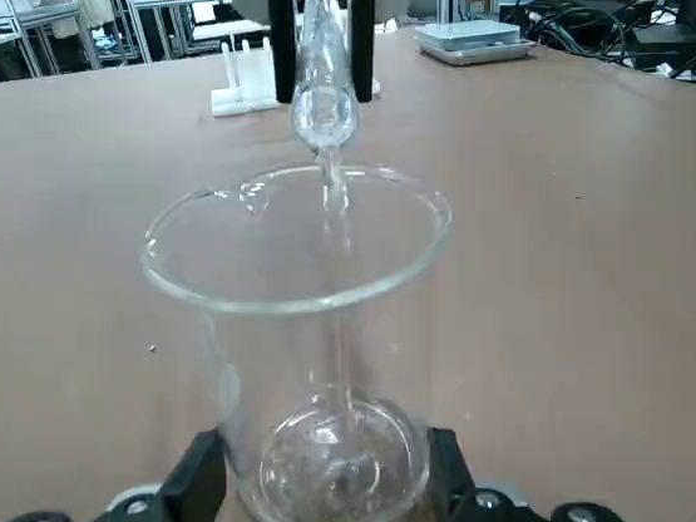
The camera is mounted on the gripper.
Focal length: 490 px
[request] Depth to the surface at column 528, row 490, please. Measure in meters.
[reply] 0.157 m
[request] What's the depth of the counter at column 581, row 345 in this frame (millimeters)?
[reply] 212 mm
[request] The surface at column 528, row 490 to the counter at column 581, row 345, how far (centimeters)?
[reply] 8.0 cm
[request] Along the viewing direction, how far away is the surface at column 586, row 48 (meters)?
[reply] 0.772 m
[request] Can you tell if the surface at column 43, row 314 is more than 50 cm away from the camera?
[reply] no
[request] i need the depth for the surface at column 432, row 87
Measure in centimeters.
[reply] 65.1 cm
